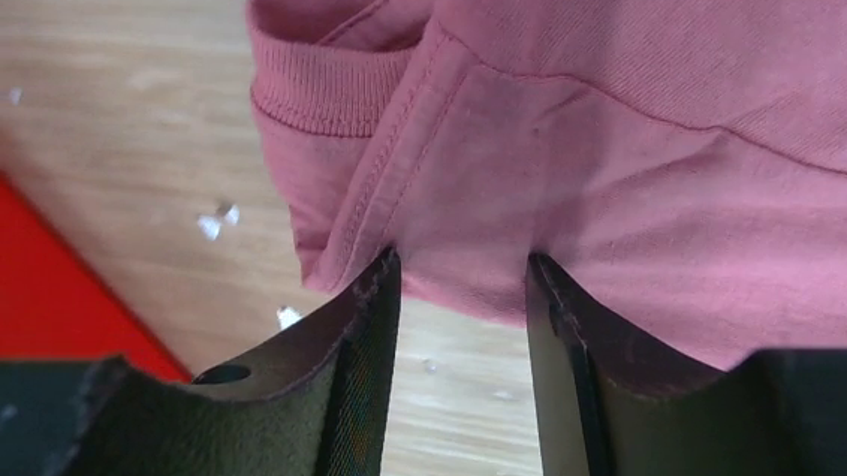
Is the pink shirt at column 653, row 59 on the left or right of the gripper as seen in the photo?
right
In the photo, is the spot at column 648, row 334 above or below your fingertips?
below
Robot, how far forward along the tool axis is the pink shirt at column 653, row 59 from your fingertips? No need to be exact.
approx. 1 centimetre
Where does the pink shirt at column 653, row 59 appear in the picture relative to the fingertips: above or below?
above
